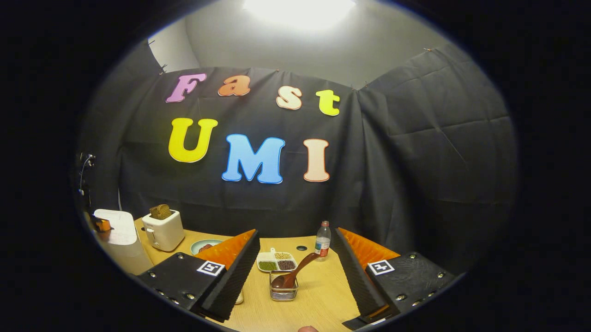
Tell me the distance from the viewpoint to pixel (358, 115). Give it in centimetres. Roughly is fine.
That's 107 centimetres.

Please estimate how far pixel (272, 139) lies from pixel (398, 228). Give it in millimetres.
Just about 930 millimetres.

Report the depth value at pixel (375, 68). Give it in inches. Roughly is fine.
Pixel (375, 68) sits about 58 inches away.

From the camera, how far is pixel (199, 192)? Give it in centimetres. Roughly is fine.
Pixel (199, 192) sits about 72 centimetres away.

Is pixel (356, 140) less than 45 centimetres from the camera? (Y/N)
N

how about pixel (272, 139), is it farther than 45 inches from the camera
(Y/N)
N

